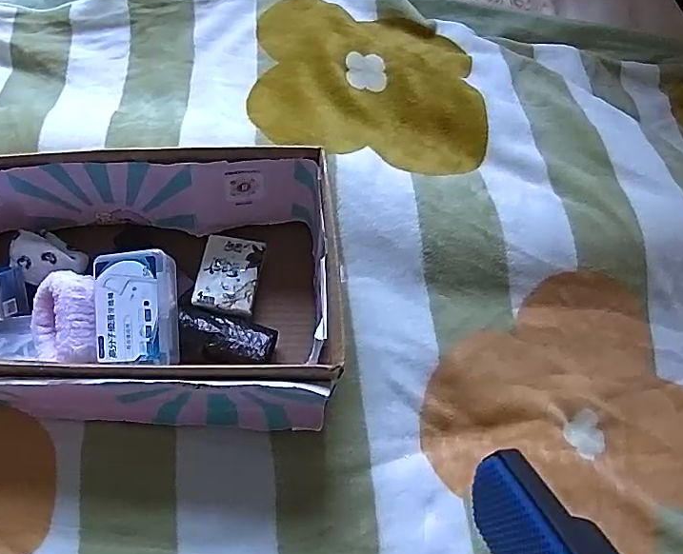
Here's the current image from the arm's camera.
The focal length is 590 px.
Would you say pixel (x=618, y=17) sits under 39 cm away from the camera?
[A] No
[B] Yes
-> A
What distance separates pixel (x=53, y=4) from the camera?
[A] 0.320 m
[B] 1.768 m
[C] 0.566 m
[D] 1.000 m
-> C
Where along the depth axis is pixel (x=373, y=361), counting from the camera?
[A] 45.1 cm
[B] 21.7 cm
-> A
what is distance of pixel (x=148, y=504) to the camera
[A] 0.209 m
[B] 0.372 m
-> B
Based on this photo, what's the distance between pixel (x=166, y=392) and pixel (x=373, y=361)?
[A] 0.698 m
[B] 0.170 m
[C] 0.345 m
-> B
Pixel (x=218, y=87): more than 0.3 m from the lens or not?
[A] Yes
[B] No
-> A
